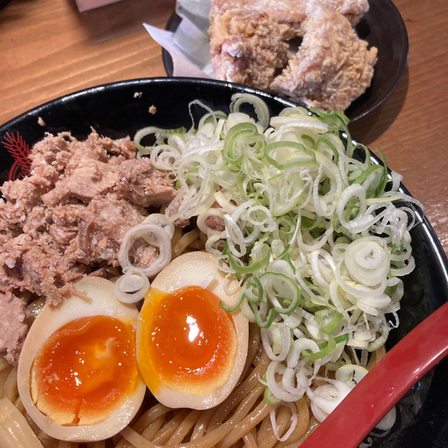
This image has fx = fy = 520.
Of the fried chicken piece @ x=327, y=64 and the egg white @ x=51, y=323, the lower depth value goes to the egg white.
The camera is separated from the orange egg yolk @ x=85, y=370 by 17.2 centimetres.
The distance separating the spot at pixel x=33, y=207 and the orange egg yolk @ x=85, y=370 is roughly 6.2 centimetres.
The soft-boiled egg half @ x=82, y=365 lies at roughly 17.3 centimetres from the camera.
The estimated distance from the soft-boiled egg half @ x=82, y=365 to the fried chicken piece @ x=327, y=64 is 16.2 centimetres.
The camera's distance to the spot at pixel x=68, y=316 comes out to 17.6 centimetres.
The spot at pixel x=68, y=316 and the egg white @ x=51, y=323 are 0.6 centimetres apart.
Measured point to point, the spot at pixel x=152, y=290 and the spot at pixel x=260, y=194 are 5.0 centimetres apart.
